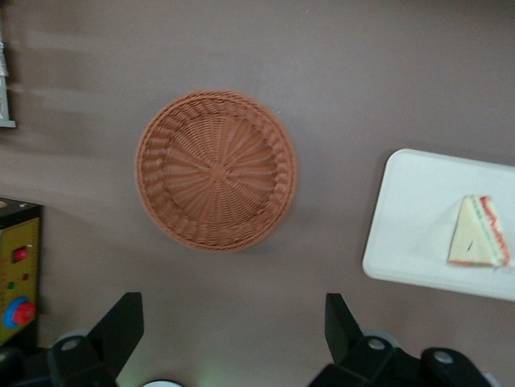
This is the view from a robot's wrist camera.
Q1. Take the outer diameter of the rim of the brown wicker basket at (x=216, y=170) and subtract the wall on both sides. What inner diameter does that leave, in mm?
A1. 273 mm

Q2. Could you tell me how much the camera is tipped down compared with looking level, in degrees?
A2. 80°

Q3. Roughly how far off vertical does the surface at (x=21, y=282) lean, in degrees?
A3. 2°

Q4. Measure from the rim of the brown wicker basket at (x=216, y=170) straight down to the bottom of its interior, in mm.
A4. 48 mm

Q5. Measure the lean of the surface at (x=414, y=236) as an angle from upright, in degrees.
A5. 89°

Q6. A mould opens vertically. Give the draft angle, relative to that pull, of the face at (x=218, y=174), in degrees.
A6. 89°

